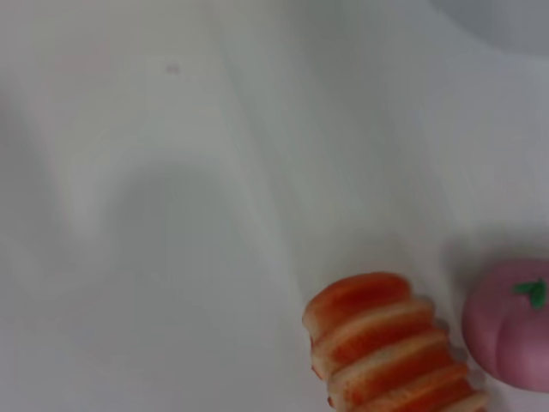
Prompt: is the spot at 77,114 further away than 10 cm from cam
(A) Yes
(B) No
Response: (A) Yes

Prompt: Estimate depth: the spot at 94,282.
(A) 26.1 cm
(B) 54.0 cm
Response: (A) 26.1 cm

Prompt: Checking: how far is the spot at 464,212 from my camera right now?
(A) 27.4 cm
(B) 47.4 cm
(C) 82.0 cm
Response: (A) 27.4 cm

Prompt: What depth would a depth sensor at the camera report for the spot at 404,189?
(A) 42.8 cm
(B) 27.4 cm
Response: (B) 27.4 cm

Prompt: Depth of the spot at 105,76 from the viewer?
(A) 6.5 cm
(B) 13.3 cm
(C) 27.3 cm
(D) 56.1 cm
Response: (C) 27.3 cm

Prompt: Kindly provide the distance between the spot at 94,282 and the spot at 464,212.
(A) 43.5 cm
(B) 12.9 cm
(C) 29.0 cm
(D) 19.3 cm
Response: (D) 19.3 cm

